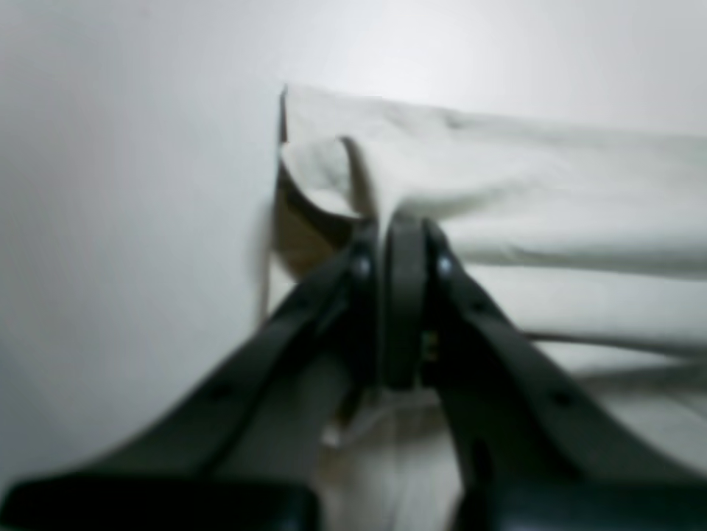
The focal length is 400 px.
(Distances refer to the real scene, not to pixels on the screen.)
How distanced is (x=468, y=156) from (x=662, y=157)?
0.324 ft

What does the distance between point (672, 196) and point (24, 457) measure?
30.1 cm

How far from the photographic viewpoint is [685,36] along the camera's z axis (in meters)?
0.187

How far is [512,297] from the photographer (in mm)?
167

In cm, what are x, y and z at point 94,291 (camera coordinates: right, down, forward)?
(-10.5, 1.1, 17.2)

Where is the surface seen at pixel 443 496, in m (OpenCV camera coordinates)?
(0.038, 0.097, 0.164)

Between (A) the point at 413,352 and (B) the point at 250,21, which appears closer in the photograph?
(A) the point at 413,352

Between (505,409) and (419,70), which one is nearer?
(505,409)

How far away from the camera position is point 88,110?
17.6cm

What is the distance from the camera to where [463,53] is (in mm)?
182

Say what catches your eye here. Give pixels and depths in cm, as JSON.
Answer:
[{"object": "table", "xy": [74, 222], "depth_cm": 17.3}, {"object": "t-shirt", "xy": [574, 222], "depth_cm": 16.9}]

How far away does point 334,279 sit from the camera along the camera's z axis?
98 mm

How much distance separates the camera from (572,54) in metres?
0.184

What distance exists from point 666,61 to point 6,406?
33.5cm

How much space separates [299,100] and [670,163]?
0.581 feet

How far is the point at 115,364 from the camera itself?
171mm

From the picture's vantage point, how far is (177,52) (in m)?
0.178

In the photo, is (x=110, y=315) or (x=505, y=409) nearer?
(x=505, y=409)
